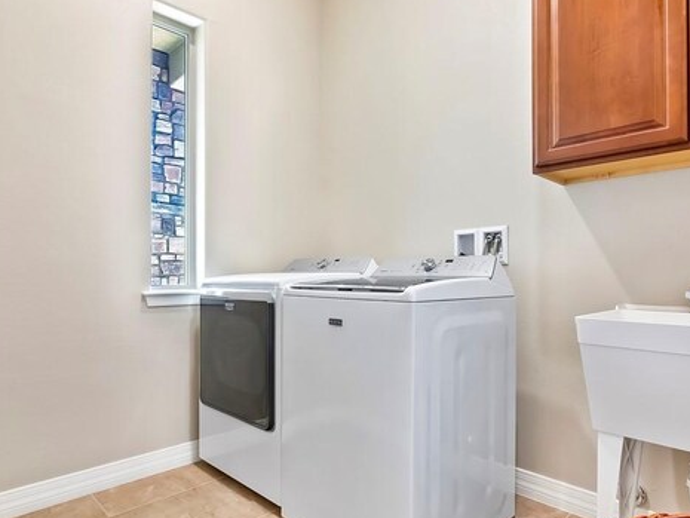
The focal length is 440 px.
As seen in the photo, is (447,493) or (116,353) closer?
(447,493)

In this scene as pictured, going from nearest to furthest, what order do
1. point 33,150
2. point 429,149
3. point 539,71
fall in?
point 539,71
point 33,150
point 429,149

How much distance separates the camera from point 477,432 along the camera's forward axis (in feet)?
4.66

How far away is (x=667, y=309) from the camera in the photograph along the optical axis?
1.42m

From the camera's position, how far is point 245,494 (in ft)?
6.06

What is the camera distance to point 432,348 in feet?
4.13

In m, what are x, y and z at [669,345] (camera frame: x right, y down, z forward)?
(0.82, 0.22, 1.06)

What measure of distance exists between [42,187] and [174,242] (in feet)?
1.97

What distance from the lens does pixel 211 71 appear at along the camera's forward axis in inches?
92.7

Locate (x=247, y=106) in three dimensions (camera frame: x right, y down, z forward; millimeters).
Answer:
(-540, -849, 2503)

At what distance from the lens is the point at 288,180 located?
267cm

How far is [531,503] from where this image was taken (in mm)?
1721

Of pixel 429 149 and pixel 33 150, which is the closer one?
pixel 33 150

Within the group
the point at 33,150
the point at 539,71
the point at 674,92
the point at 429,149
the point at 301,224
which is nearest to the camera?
the point at 674,92

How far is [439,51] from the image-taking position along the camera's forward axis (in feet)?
7.07

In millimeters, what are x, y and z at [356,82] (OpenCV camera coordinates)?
(76, -1037, 2615)

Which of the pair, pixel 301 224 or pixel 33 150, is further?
pixel 301 224

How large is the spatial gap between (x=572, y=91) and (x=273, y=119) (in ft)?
5.56

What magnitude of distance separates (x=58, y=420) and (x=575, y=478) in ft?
6.87

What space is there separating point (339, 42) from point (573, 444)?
2514 millimetres

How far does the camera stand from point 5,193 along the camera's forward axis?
1.76 m

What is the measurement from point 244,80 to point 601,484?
2.46m

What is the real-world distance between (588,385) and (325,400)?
81 cm
